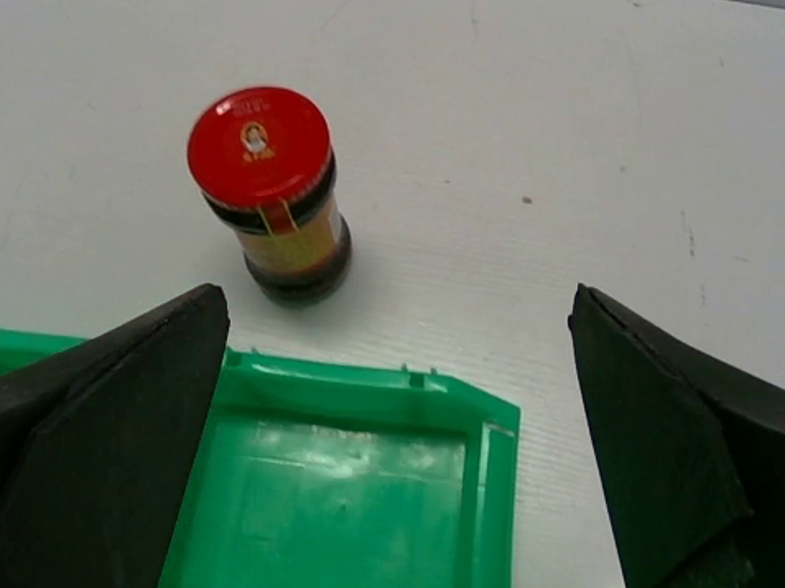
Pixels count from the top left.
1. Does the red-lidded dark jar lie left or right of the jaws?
Left.
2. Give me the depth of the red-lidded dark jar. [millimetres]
292 millimeters.
